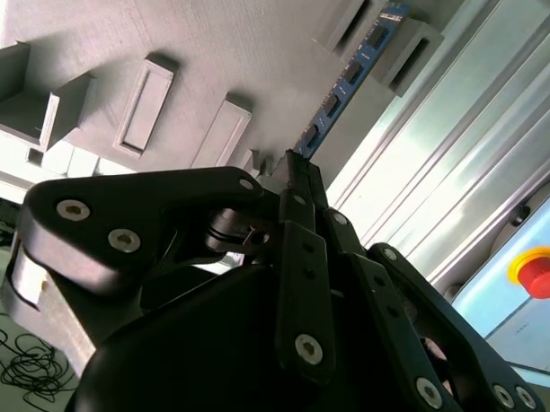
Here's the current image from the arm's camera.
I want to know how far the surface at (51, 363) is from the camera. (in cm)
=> Its depth is about 149 centimeters.
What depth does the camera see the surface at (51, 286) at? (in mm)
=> That's 69 millimeters.
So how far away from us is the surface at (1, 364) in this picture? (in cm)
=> Approximately 146 centimeters.
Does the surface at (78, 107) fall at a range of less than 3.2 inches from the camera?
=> no
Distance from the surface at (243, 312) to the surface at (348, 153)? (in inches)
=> Around 7 inches.
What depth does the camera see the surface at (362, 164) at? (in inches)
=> The depth is 10 inches.
